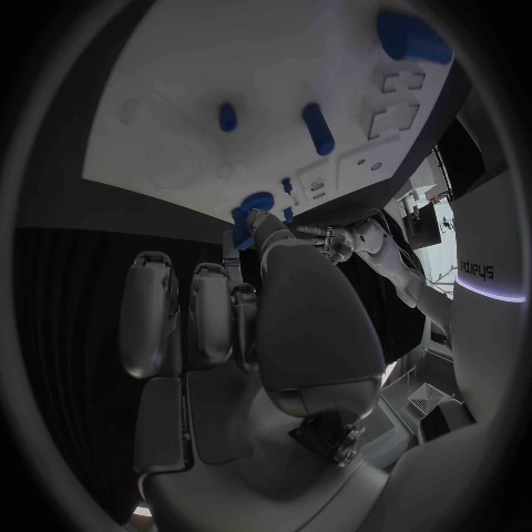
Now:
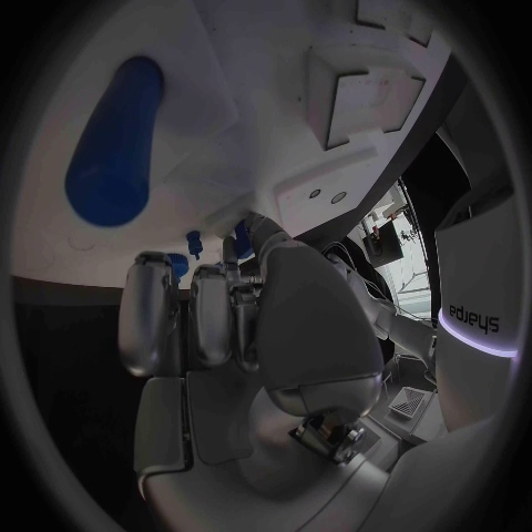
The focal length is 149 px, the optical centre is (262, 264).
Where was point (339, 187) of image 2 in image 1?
[377, 160]
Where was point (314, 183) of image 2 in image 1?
[360, 155]
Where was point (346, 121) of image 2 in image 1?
[377, 128]
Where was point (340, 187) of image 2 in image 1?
[377, 160]
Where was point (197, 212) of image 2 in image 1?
[296, 164]
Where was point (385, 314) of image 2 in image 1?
[415, 283]
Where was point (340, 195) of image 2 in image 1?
[377, 165]
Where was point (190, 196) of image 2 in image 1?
[296, 155]
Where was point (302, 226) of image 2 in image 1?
[350, 186]
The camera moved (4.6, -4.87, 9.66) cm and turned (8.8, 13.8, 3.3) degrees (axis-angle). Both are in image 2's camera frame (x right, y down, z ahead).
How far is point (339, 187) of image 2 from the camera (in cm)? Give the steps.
Match in image 1: (377, 160)
Lens distortion: too large to triangulate
Estimated depth ≈ 14.8 cm
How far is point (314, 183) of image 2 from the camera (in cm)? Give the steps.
Match in image 1: (360, 155)
Lens distortion: too large to triangulate
Estimated depth ≈ 12.6 cm
